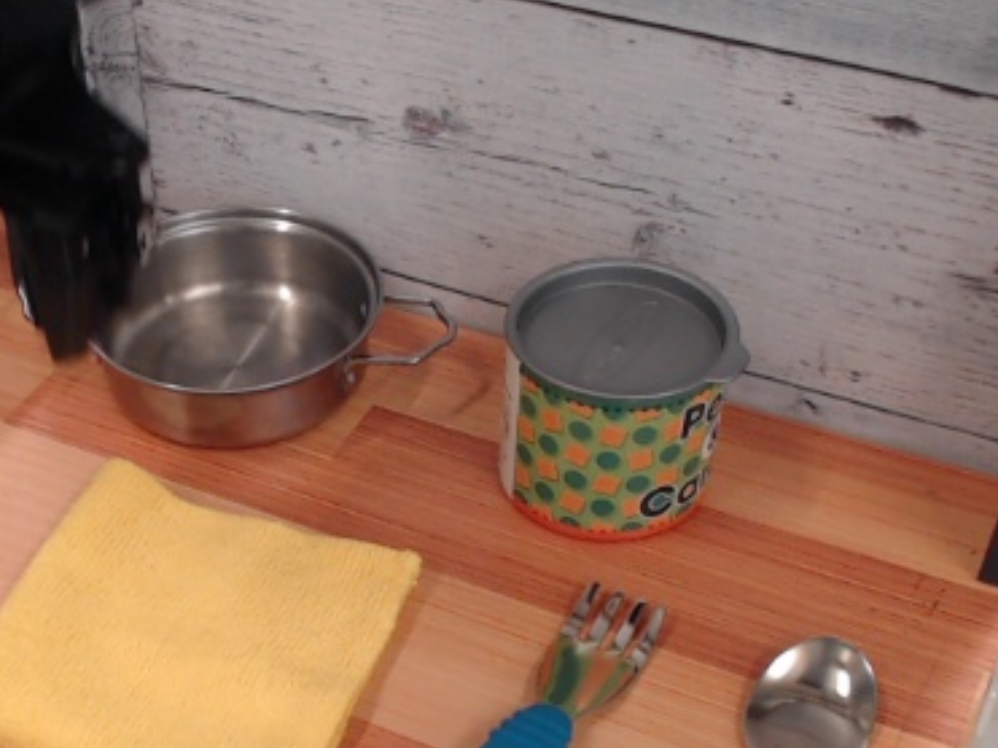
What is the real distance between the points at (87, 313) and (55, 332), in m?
0.012
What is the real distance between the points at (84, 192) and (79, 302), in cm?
2.8
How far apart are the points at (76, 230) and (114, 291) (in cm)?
4.3
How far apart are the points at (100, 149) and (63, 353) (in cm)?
6.1
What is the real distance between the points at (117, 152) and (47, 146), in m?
0.016
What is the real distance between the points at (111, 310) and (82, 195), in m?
0.052
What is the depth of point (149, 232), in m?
0.375
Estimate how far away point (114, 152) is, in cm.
35.5
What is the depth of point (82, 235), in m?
0.369
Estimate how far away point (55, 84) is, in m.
0.370
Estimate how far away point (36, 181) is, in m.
0.378
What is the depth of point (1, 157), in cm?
38.3
